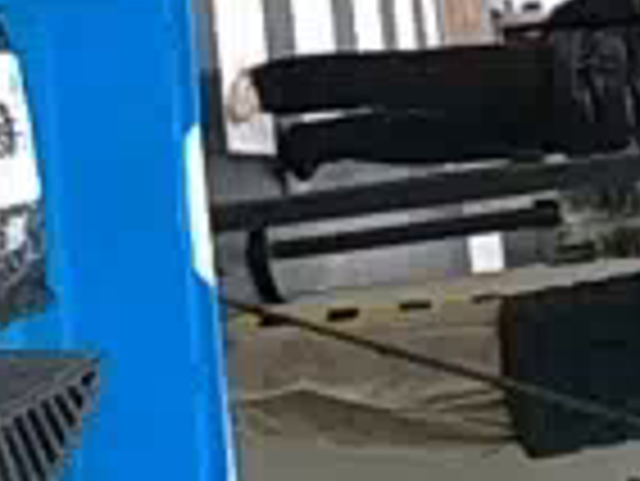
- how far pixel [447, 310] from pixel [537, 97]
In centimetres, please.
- Estimated: 84.4 cm.
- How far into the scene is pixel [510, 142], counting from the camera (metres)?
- Pixel [510, 142] sits about 2.899 m away.
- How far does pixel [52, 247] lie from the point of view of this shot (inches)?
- I'd estimate 21.0 in.
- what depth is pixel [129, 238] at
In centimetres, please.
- The depth is 53.4 cm.
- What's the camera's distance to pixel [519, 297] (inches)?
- It's 84.2 in away.
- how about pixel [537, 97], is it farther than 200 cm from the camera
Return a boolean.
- True
